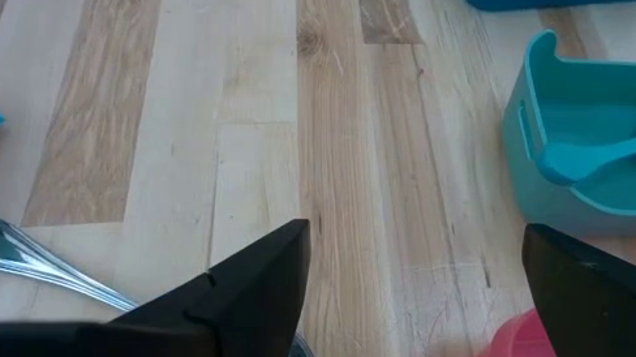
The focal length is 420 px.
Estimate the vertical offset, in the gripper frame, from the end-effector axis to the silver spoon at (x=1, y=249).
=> 1.9 inches down
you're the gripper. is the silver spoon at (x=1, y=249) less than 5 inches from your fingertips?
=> No
